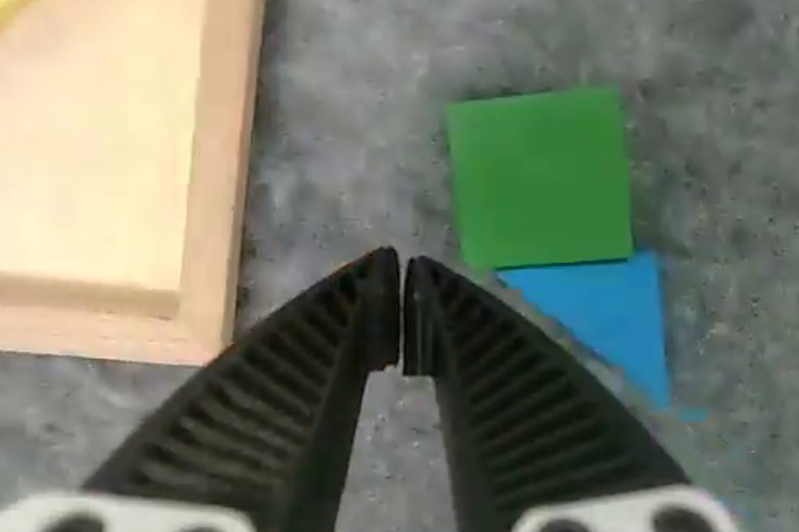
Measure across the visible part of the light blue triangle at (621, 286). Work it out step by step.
Physical size ≈ 2.4 cm
Endpoints: (580, 340), (650, 251)
Size in pixels = √((650 - 580)² + (340 - 251)²) = 113 px
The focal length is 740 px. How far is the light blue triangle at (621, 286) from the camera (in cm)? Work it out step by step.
Depth = focal length · physical size / size in pixels = 740 · 2.4 / 113 = 15.7 cm
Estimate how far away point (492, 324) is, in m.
0.11
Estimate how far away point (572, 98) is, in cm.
15.3
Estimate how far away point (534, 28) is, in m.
0.16
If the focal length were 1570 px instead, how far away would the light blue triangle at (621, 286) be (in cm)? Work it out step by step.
Depth = focal length · physical size / size in pixels = 1570 · 2.4 / 113 = 33.3 cm
